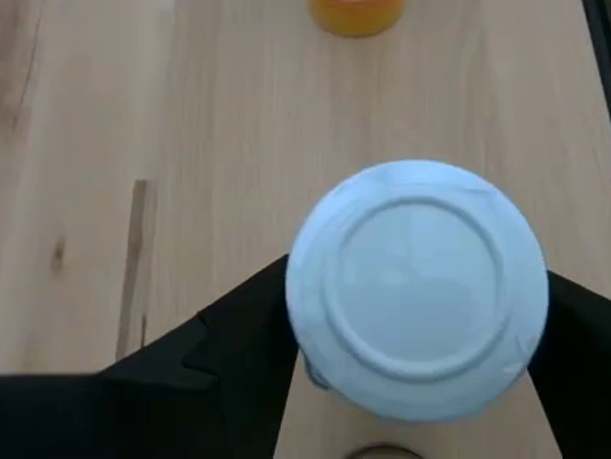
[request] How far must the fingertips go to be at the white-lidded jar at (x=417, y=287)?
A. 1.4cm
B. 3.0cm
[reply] B
